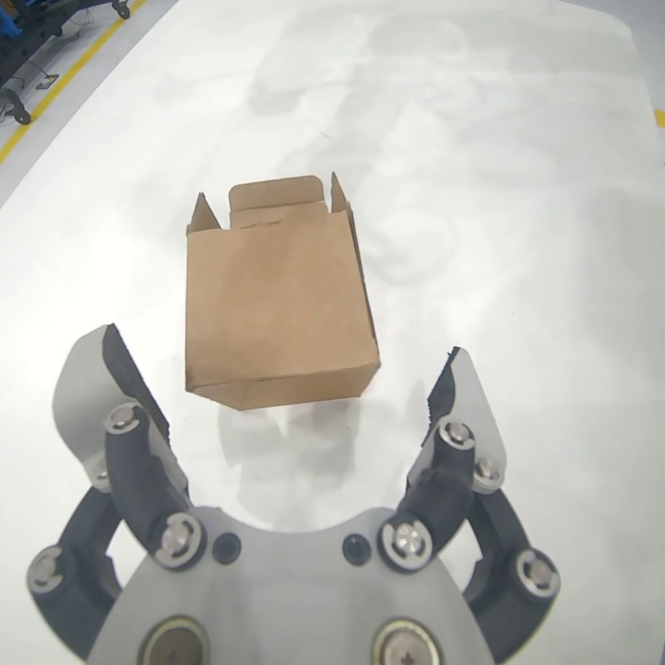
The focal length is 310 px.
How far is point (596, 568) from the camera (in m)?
0.149
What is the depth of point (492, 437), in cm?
8.7
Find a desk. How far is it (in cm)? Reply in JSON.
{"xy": [510, 217], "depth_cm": 23.1}
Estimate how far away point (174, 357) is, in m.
0.217
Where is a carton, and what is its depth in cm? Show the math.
Pixel: (279, 312)
Edge pixels: (185, 303), (364, 282)
Span in the image = √((364 − 185)² + (303 − 282)²) = 180 px
Actual span ≈ 8.1 cm
Depth = focal length × actual span ÷ span in the image = 310 × 8.1 ÷ 180 = 13.9 cm
